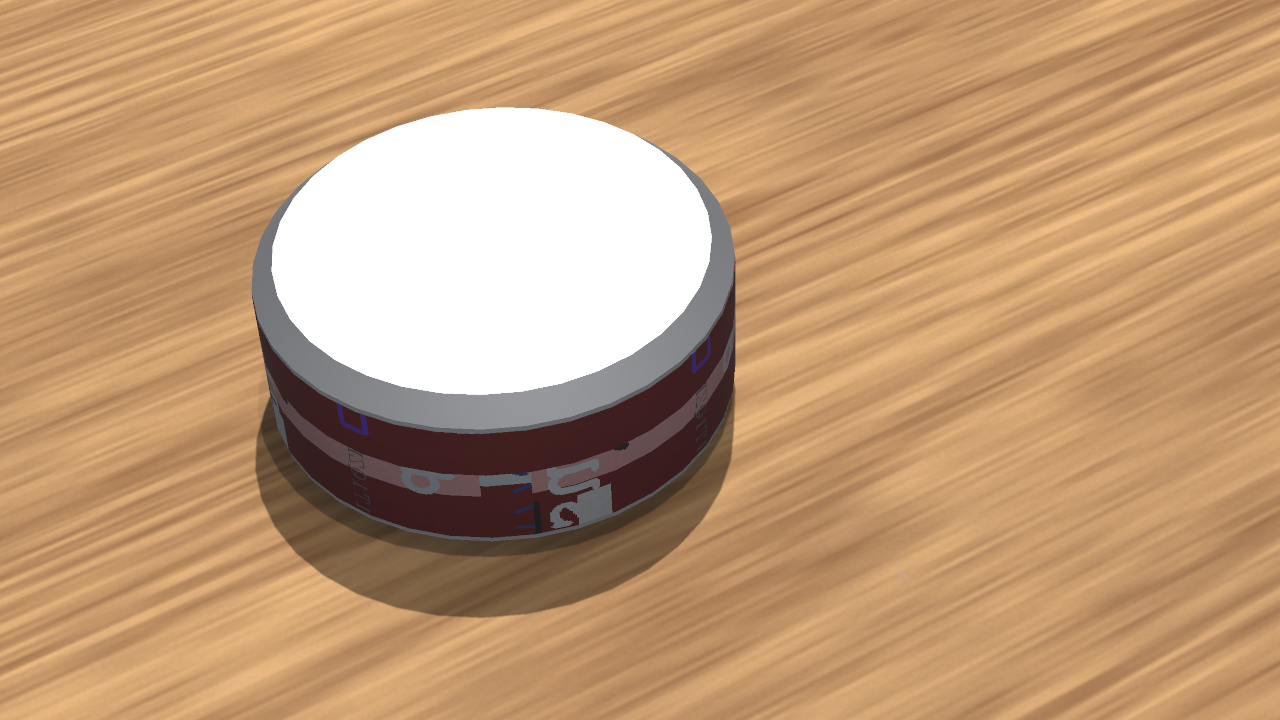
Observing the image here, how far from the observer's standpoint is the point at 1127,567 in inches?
16.15

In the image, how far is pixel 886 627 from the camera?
0.40m

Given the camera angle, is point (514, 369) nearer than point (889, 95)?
Yes

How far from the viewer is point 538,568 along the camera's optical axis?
41.4 cm

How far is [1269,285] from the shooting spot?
461 mm

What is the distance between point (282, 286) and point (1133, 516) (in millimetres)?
152

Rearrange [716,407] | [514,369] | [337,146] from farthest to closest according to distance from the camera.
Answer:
[337,146] → [716,407] → [514,369]

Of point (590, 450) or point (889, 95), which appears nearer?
point (590, 450)

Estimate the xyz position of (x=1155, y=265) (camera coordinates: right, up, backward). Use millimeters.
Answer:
(99, 18, -466)

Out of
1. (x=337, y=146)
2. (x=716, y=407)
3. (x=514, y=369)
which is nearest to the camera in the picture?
(x=514, y=369)

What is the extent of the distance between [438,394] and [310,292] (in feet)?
0.11

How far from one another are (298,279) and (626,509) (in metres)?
0.07

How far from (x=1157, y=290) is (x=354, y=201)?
153 mm

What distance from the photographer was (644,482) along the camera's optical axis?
416mm

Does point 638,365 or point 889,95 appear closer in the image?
point 638,365

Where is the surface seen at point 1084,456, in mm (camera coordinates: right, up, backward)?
(79, -17, -430)

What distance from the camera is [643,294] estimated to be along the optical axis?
412 millimetres

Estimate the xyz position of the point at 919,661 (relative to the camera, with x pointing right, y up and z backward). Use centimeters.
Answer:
(4.6, -4.9, -39.7)

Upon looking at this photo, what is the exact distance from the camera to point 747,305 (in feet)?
1.51

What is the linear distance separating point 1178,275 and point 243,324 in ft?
0.59

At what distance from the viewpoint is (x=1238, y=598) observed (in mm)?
405

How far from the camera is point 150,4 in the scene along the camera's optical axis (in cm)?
54.0
